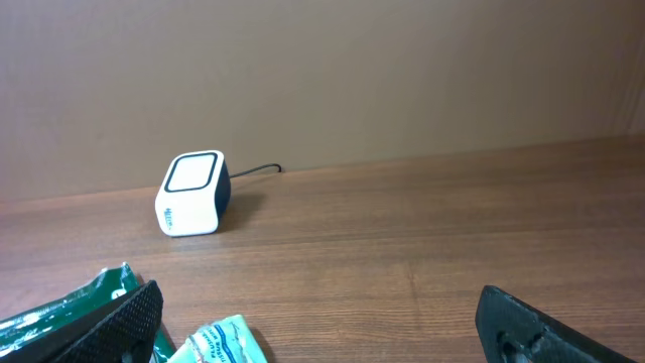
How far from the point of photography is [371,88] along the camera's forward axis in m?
0.562

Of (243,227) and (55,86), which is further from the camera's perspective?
(55,86)

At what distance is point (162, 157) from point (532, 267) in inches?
24.49

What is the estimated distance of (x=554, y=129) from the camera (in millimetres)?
580

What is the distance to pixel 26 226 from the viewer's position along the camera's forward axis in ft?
1.902

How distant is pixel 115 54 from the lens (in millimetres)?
553

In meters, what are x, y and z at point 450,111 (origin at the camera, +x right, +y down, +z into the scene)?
(0.231, -0.121, 0.573)

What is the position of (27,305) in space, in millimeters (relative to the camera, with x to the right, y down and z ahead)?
(-349, 149, 388)

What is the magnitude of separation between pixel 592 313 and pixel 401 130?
0.385 metres

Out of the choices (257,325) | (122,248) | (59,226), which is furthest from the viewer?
(59,226)

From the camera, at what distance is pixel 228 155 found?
0.631m

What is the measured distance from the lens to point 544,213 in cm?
41.0

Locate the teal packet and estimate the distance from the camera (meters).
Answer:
(216, 346), 0.251 meters

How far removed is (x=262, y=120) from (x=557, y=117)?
52.4cm

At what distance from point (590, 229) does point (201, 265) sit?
46.4cm

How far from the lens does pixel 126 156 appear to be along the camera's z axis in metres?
0.639

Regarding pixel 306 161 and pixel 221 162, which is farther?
pixel 306 161

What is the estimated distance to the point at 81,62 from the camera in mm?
560
